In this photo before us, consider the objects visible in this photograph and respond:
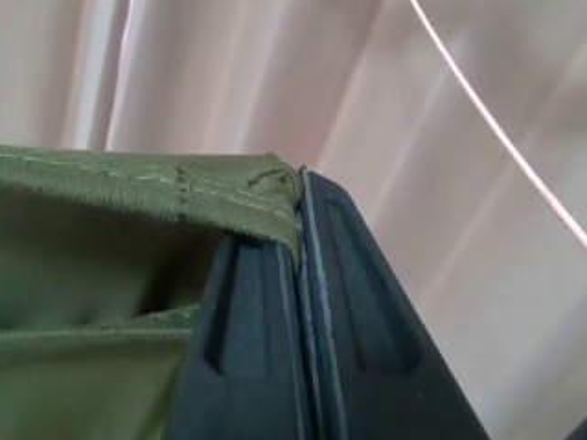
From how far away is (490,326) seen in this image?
0.755 metres

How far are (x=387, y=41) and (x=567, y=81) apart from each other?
0.173m

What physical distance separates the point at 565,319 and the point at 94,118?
25.04 inches

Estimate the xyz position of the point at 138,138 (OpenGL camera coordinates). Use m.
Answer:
(-0.203, 0.107, -0.782)

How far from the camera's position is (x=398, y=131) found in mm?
663

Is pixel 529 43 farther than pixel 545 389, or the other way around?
pixel 545 389

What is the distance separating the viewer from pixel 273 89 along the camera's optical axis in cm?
68.2

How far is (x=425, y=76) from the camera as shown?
2.041ft

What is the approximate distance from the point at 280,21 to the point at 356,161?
0.583ft

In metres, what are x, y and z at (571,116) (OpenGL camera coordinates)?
(0.268, 0.100, -0.598)

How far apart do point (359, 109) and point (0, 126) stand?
52.8cm

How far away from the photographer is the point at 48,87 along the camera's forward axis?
782 millimetres

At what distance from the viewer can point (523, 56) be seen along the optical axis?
583mm

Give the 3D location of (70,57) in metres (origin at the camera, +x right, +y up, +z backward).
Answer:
(-0.283, 0.208, -0.747)

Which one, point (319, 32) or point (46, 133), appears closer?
point (319, 32)

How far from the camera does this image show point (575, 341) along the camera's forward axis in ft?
2.379

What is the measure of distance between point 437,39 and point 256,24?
190mm

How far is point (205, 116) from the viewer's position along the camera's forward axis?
73.2 cm

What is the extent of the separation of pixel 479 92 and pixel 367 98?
114mm

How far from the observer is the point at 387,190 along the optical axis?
705 mm

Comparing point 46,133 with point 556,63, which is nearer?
point 556,63
